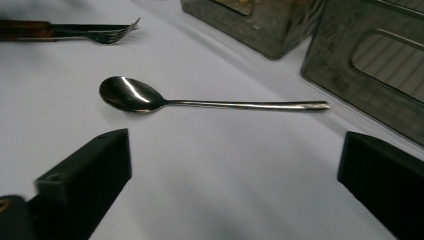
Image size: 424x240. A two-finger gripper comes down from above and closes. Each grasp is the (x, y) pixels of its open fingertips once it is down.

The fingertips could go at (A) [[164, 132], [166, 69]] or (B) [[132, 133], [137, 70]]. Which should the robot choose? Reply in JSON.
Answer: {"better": "B", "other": "slips"}

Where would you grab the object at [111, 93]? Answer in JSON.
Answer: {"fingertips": [[129, 123], [140, 77]]}

